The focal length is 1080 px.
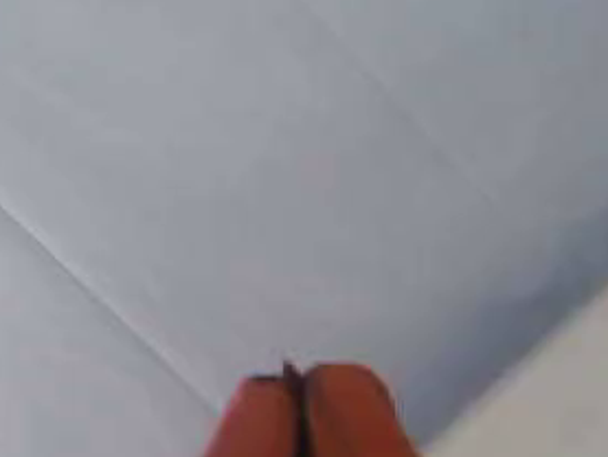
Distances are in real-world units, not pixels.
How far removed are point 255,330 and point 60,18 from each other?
24.7 centimetres

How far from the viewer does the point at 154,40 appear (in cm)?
67.9

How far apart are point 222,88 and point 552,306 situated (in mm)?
276

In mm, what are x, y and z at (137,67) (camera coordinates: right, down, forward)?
(-106, -103, 682)

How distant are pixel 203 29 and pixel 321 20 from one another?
0.077 metres

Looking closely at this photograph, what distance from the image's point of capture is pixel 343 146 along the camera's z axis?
0.718 metres

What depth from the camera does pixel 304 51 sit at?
69.5cm

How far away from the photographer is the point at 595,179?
0.738 meters

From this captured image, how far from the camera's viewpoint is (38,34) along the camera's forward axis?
67.0 centimetres

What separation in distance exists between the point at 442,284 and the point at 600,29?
0.202 metres

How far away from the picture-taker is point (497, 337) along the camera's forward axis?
0.766m

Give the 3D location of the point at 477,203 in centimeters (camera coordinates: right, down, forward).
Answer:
(11.8, -1.7, 73.9)

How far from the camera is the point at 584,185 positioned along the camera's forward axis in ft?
2.426

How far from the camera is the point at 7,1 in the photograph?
66.3 cm

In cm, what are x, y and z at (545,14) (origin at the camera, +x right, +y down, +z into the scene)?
(15.8, -14.0, 70.2)

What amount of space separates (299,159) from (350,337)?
0.133 m

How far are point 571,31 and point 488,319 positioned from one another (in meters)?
0.206

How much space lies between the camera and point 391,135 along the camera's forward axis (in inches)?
28.32
